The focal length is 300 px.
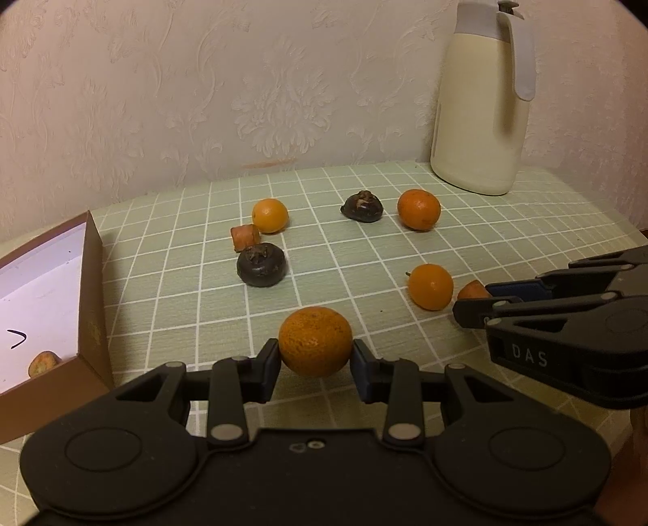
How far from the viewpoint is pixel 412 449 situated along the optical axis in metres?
0.055

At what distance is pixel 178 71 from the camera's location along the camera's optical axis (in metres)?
0.289

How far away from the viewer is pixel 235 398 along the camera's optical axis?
0.250ft

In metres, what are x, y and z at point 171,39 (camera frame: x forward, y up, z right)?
(0.257, 0.293, -0.183)

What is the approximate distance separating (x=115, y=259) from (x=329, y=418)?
258 millimetres

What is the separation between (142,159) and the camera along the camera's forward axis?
349mm

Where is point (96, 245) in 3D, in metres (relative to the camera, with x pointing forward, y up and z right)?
(0.248, 0.028, -0.228)

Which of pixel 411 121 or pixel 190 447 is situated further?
pixel 411 121

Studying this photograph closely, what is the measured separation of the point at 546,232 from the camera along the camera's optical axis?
0.965ft

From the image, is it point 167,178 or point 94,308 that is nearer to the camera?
point 94,308

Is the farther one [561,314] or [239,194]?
[239,194]

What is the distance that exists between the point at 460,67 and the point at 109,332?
46.0cm

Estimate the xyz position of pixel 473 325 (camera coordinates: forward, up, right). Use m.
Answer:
(0.166, -0.032, 0.095)

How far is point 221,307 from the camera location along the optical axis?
214 millimetres

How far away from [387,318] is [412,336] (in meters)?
0.022

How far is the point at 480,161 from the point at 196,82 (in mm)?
378

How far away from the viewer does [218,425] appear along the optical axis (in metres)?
0.062

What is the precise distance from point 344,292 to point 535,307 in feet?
0.463

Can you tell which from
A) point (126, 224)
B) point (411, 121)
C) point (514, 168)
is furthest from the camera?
point (411, 121)

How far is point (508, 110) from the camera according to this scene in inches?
10.65

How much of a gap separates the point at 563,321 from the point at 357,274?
0.169 meters

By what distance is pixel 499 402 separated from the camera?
0.065 metres

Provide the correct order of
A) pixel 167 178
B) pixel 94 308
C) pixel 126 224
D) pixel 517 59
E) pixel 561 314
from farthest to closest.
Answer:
pixel 167 178 > pixel 126 224 > pixel 517 59 > pixel 94 308 > pixel 561 314
